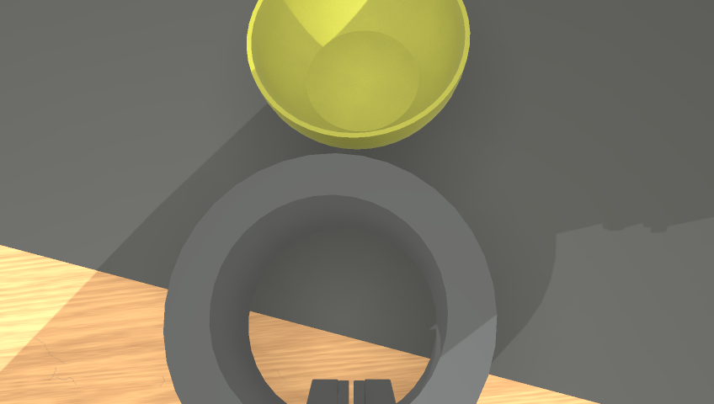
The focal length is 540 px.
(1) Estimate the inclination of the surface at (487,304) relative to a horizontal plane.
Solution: about 0 deg
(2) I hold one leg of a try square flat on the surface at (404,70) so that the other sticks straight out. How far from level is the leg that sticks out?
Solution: about 90 deg
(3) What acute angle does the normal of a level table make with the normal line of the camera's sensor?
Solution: about 17 deg
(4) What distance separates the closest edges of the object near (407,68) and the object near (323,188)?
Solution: about 0.9 cm
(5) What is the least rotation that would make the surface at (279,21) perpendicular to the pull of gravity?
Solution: about 71 deg
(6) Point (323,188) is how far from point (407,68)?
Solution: about 8.6 cm
